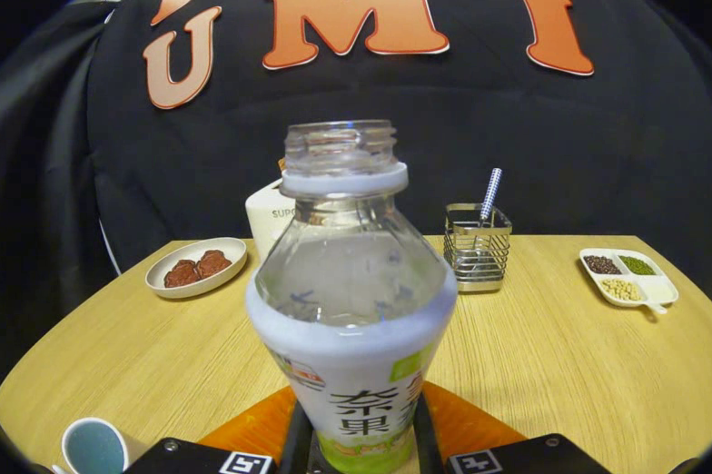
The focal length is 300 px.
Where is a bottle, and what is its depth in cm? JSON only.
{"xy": [352, 283], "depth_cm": 6.9}
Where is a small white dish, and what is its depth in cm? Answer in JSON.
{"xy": [232, 247], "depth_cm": 52.9}
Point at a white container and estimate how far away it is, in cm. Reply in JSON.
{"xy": [268, 206], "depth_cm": 27.6}
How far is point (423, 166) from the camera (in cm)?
49.9
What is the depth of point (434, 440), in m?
0.087
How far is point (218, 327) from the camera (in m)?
0.333
